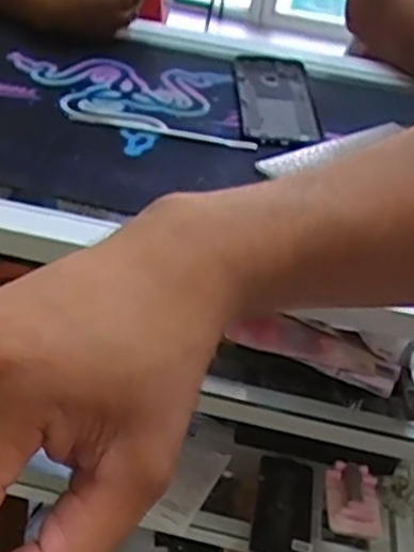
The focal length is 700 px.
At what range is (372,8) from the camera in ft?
2.468

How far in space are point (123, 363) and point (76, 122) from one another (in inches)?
18.77

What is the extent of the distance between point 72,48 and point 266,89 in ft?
0.650

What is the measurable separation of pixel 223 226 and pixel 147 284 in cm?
4.1

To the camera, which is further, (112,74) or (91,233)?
(112,74)

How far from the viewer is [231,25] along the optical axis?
8.514 ft

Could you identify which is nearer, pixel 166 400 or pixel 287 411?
pixel 166 400

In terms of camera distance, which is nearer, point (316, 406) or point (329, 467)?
point (316, 406)

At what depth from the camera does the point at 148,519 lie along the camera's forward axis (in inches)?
32.97

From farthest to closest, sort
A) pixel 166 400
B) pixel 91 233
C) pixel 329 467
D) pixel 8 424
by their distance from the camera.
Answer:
1. pixel 329 467
2. pixel 91 233
3. pixel 166 400
4. pixel 8 424

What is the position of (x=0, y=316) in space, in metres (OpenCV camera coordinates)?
(-0.055, 0.011, 0.183)

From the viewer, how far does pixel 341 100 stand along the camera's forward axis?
720mm

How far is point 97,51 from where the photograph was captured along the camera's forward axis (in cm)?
71.2

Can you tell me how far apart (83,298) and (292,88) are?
55.3 cm

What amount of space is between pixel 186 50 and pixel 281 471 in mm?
544

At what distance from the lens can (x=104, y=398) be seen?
182mm

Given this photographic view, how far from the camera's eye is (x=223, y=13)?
2531 mm

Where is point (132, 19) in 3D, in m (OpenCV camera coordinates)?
(-0.077, -0.261, 0.737)

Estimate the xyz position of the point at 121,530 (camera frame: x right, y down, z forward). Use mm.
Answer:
(-24, 71, 189)

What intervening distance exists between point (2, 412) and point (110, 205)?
38.3cm

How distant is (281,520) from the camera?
86.4 centimetres

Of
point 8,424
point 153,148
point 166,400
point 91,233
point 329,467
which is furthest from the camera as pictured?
point 329,467

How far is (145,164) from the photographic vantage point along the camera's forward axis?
0.588 m
